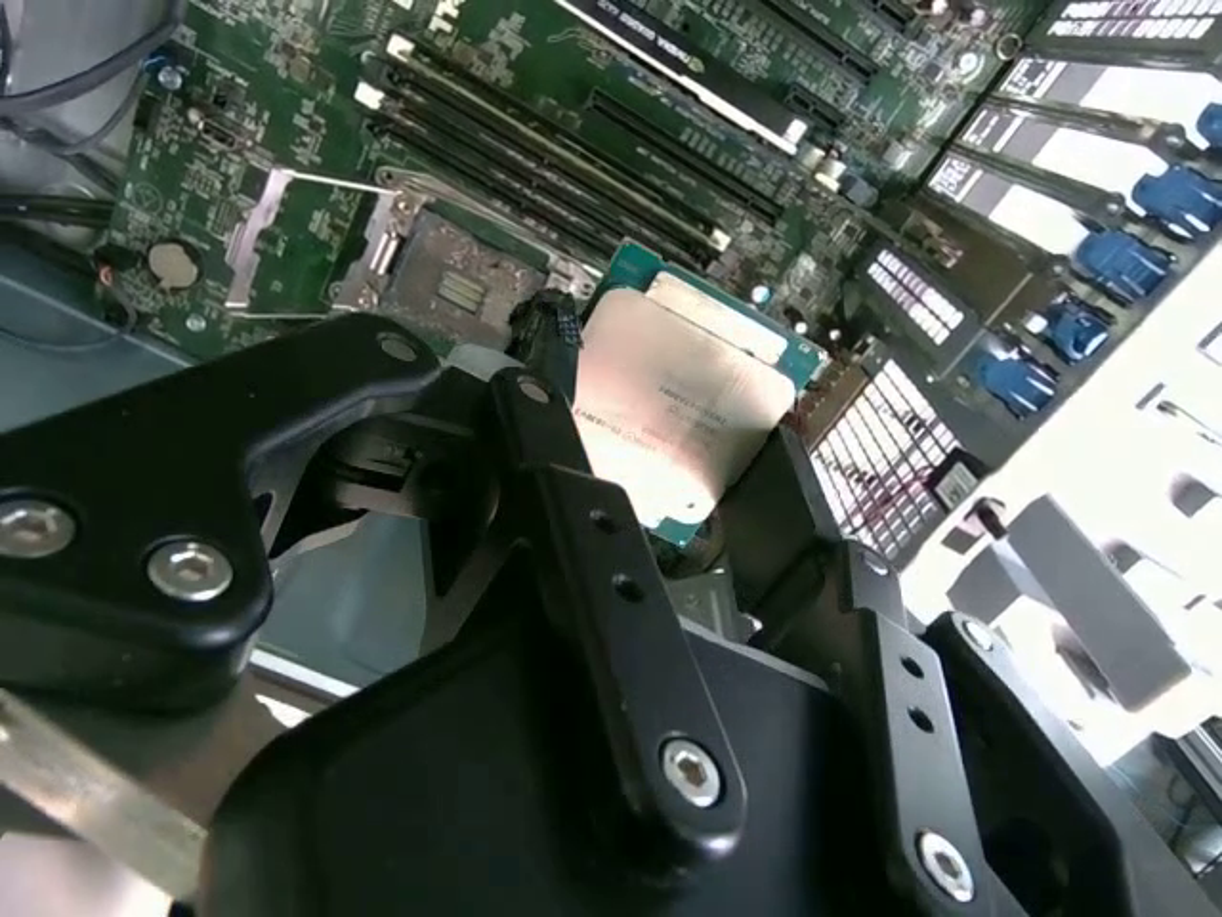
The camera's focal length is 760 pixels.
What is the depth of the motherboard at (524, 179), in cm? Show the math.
Physical span ~ 33.0 cm
Opposite edges: (125, 179), (919, 179)
Span in the image = 919 - 125 = 794 px
Distance = focal length * physical span / span in the image = 760 * 33.0 / 794 = 31.6 cm
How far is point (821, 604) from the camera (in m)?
0.117
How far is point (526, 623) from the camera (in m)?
0.080
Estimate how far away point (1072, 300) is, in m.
0.218
